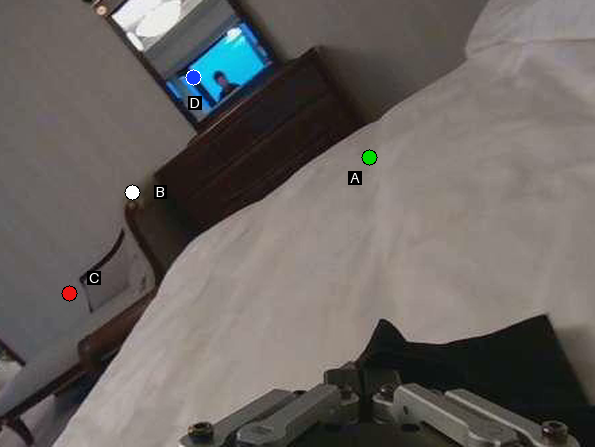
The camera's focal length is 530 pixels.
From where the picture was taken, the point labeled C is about 4.00m away.
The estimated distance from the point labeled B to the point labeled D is 0.87m.
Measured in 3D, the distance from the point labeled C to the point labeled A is 3.52m.
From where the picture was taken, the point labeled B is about 2.96m away.
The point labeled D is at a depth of 3.36m.
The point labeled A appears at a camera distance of 1.06m.
